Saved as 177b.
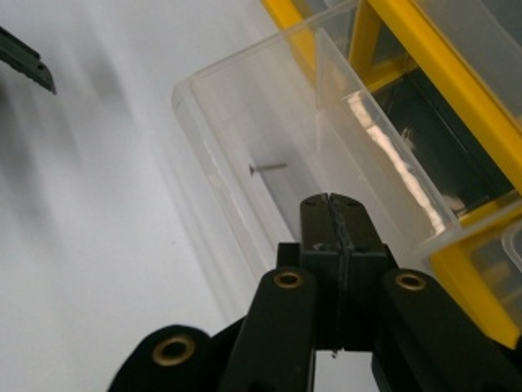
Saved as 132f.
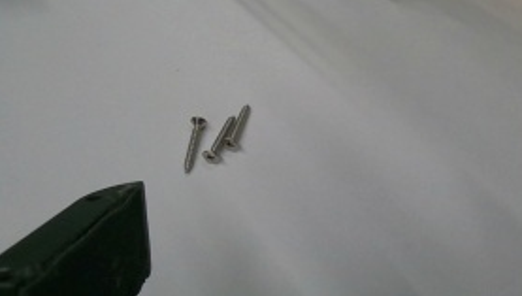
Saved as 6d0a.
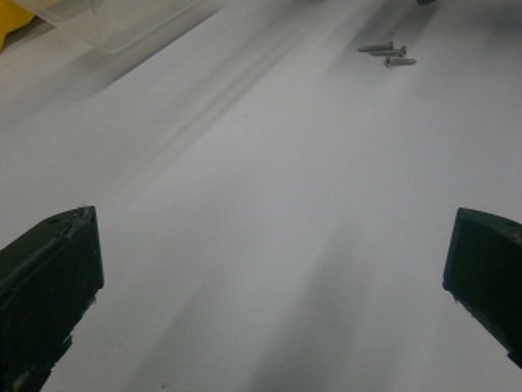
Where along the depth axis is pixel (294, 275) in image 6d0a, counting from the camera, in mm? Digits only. 144
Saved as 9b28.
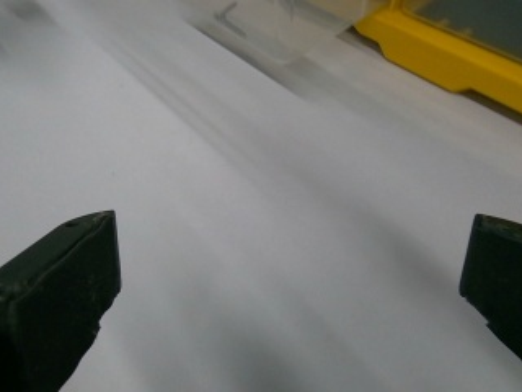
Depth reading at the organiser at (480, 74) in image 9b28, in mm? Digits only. 198
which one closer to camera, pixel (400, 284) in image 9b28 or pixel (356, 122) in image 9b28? pixel (400, 284) in image 9b28
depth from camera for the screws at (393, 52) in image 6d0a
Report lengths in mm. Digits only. 253
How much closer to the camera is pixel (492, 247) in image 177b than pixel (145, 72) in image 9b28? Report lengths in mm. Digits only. 38
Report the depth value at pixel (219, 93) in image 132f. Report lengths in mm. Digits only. 190
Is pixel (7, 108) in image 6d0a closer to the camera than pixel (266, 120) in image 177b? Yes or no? Yes.
